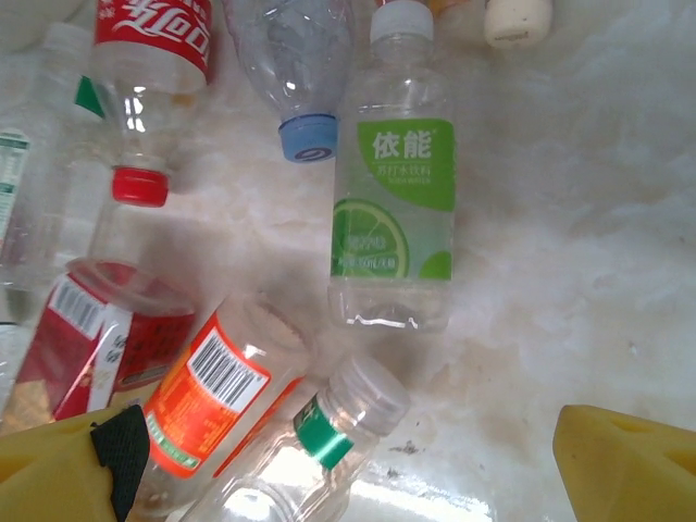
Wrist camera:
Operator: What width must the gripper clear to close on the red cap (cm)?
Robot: 2.0 centimetres
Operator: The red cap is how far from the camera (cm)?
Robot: 23.9 centimetres
